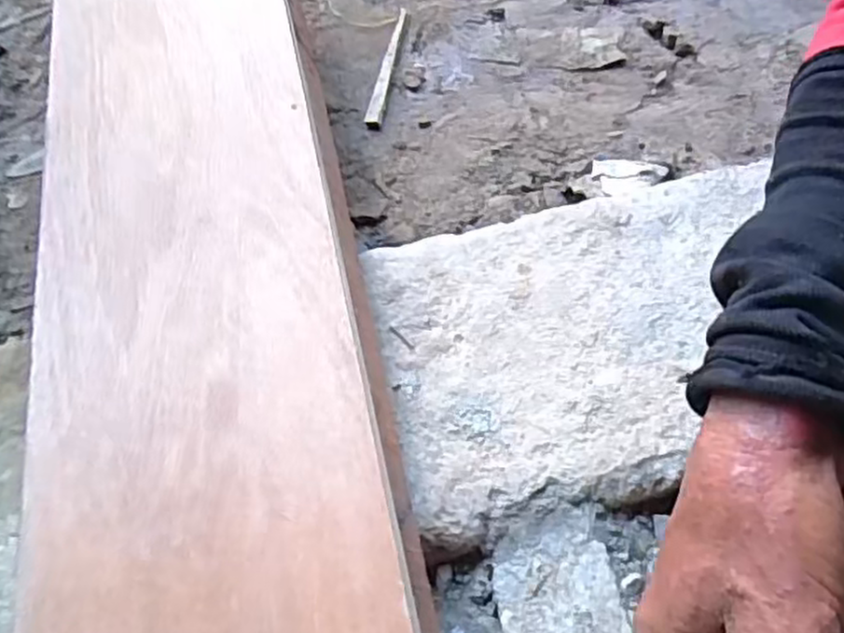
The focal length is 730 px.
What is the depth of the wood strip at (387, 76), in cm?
82.5
